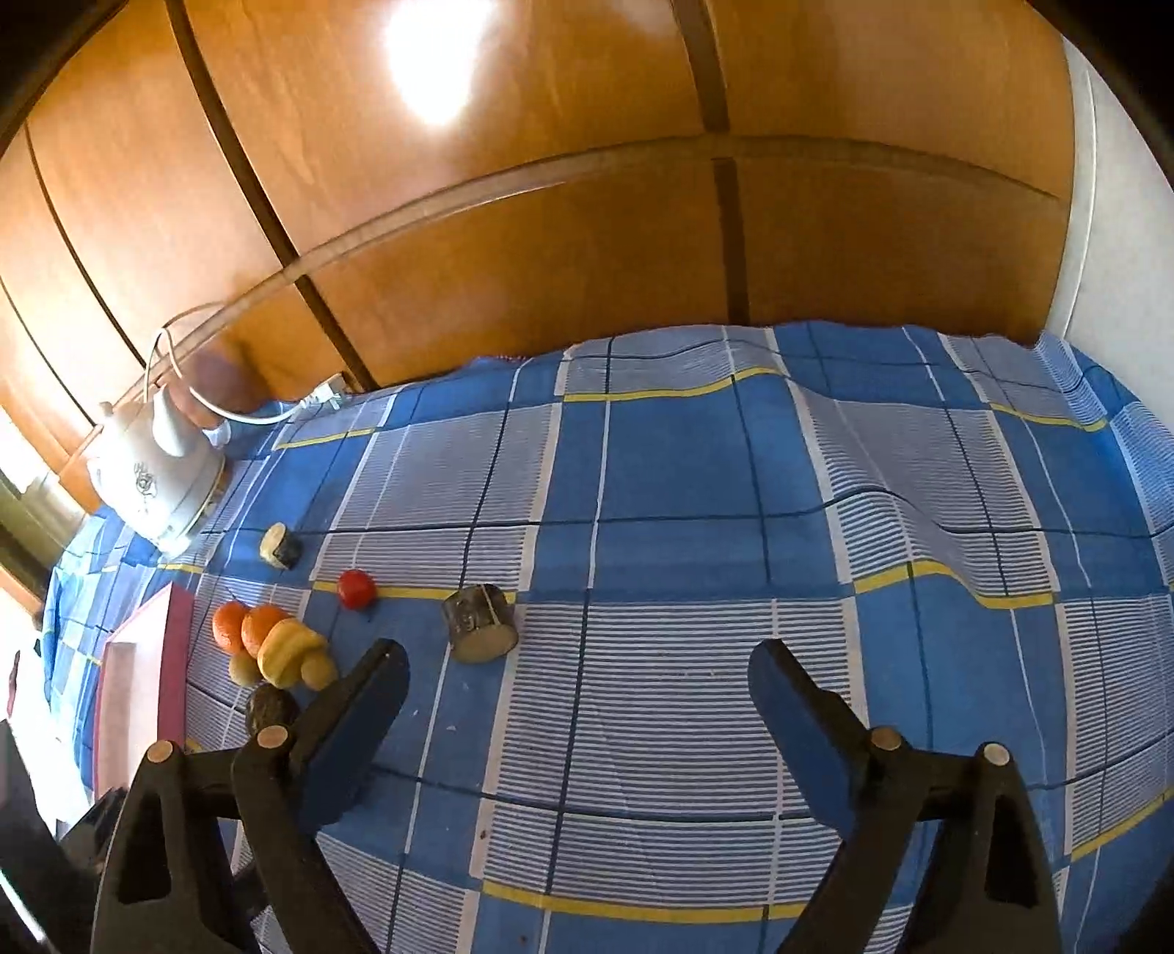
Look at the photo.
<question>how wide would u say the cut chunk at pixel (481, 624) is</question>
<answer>roughly 3.2 cm</answer>
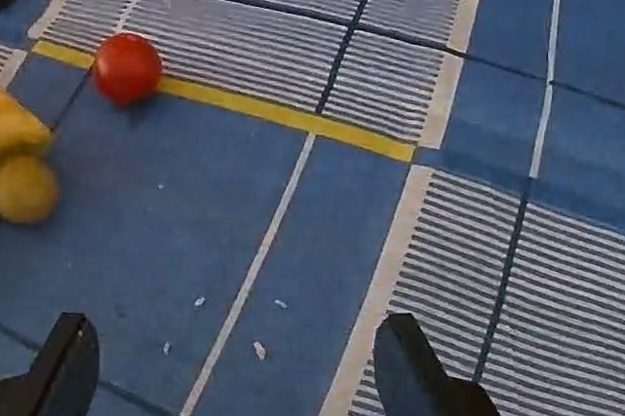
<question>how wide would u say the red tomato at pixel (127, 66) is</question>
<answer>roughly 2.6 cm</answer>
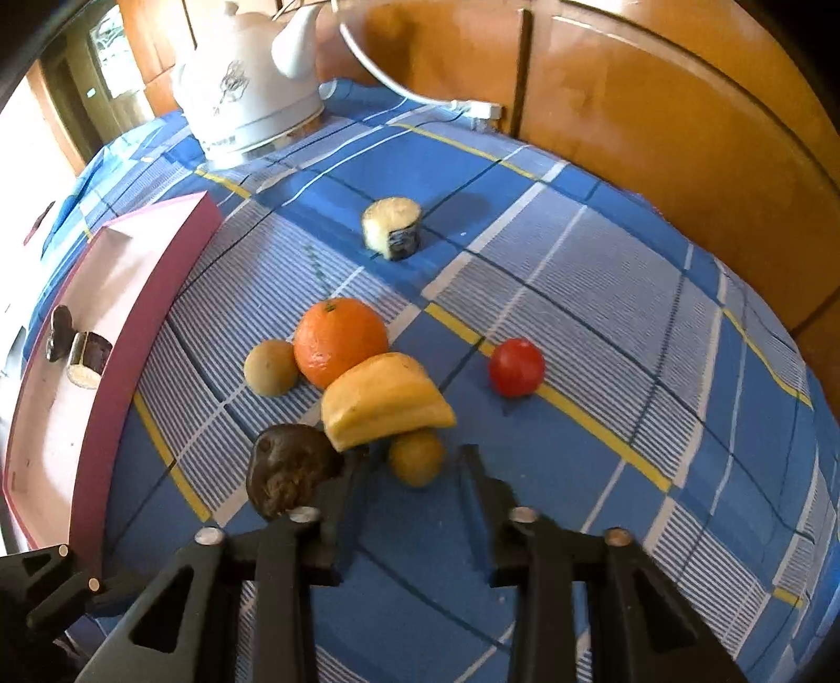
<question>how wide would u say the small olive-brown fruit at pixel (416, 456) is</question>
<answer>roughly 2.2 cm</answer>
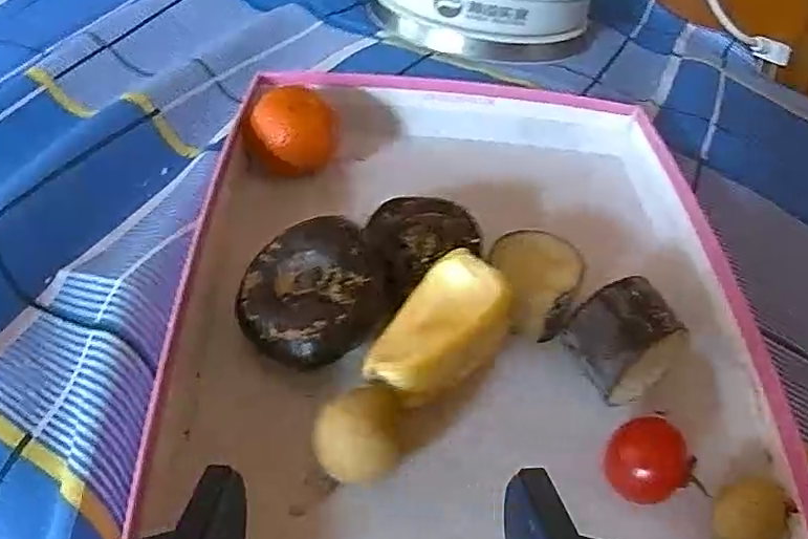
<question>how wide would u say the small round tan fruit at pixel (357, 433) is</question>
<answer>roughly 2.3 cm</answer>
